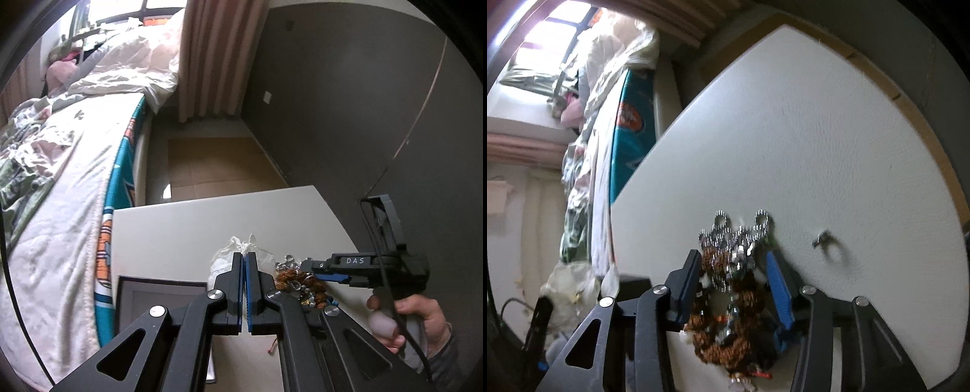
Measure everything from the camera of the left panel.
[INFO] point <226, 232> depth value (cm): 30.5
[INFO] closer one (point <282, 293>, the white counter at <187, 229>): point <282, 293>
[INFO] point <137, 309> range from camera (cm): 17.5
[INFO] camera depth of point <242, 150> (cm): 129.8
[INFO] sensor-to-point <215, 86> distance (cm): 128.3
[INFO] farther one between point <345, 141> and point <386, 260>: point <345, 141>
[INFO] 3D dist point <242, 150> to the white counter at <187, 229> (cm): 111.1
